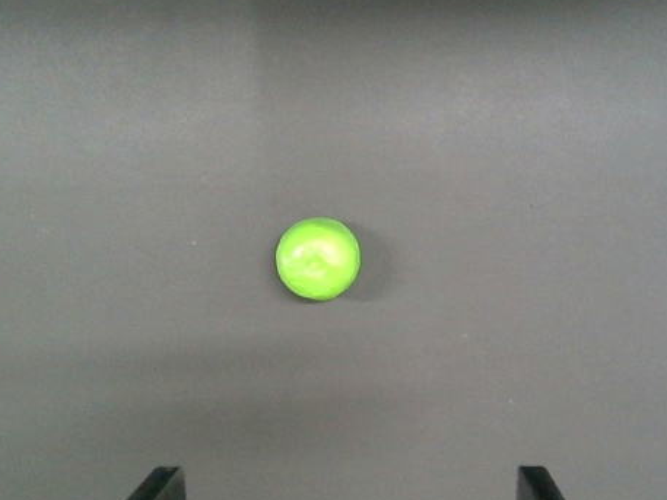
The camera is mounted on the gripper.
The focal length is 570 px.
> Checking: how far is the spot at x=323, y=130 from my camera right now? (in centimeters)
56.0 cm
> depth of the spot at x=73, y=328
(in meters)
0.604 m
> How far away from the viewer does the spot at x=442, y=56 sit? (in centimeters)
54.3 cm
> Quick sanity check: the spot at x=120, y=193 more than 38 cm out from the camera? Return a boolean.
true
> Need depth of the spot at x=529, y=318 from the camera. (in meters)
0.563 m
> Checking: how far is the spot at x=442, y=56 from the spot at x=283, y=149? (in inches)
7.0 in
